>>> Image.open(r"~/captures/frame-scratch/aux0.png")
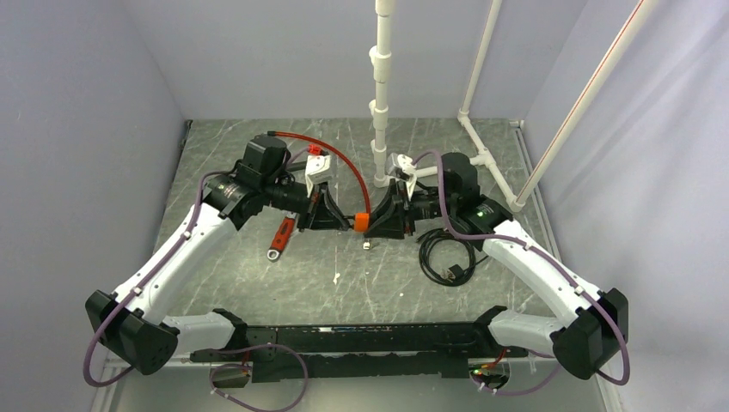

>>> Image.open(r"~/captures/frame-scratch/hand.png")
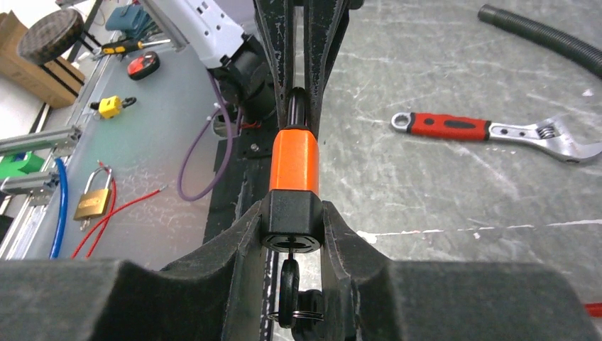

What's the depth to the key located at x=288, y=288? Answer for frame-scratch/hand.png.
11.7 cm
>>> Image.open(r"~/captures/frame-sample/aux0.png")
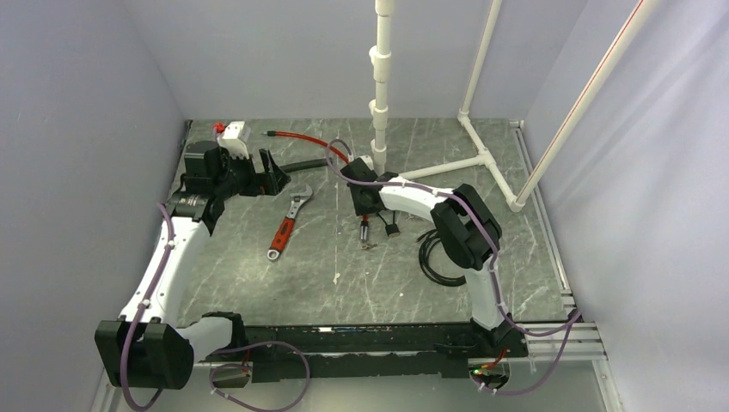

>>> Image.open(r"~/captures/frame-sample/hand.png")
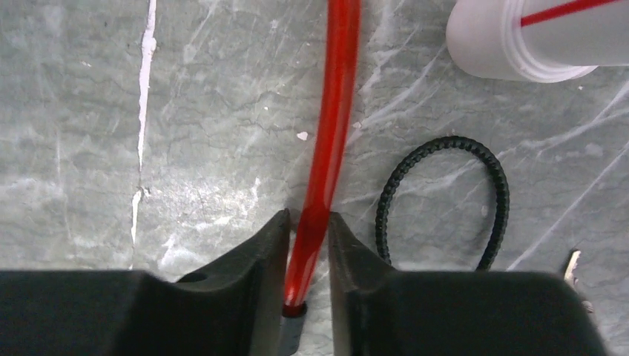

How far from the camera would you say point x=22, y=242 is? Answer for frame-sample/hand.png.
15.6 cm
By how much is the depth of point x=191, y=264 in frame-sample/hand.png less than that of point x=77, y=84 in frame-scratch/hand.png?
195.4 cm
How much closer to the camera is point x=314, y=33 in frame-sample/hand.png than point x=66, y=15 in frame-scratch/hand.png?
133.6 cm
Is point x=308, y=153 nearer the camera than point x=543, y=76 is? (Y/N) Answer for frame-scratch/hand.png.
Y
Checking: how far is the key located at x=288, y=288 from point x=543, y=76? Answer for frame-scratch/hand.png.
51.8 cm
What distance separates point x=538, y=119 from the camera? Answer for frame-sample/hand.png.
14.1 cm
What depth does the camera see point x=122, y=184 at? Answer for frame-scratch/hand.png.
58.6 cm
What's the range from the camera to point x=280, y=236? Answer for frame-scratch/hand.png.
10.8 cm
